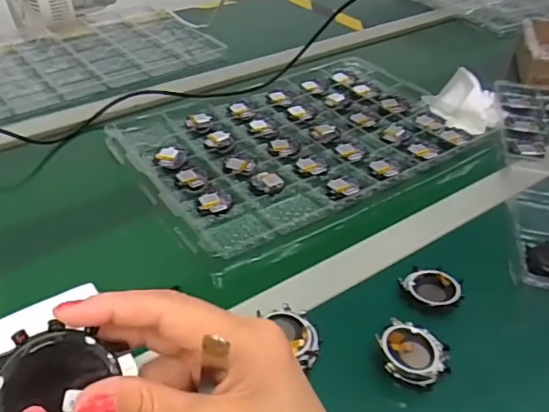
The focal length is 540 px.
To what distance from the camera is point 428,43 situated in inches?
44.35

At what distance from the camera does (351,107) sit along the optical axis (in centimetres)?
78.1

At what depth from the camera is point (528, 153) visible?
2.210 feet

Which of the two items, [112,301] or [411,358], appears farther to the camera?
[411,358]

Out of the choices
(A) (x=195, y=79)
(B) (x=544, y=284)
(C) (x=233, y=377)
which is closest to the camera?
(C) (x=233, y=377)

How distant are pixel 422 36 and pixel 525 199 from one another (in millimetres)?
648

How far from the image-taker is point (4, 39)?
3.146 ft

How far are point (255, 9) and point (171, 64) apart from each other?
1.117ft

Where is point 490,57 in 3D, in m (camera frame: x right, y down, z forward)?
(0.420, -0.288, 1.041)

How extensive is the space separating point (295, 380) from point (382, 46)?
103.8cm

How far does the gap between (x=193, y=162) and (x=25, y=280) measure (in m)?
0.236

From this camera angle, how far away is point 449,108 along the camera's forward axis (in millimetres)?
769

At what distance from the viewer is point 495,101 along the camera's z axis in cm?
78.3

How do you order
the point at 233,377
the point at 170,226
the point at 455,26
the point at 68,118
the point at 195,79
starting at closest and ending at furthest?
1. the point at 233,377
2. the point at 170,226
3. the point at 68,118
4. the point at 195,79
5. the point at 455,26

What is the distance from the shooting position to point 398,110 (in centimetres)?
76.9

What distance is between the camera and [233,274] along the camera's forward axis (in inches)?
21.78

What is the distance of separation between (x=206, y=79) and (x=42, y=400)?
69.5 centimetres

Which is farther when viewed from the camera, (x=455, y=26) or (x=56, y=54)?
(x=455, y=26)

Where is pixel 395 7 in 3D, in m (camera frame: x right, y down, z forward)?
(0.237, -0.391, 1.053)

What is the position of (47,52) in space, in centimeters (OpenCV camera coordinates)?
(-38.7, -26.2, 91.2)

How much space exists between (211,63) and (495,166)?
0.484 meters

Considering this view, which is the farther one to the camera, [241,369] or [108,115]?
[108,115]

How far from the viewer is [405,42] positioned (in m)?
1.136
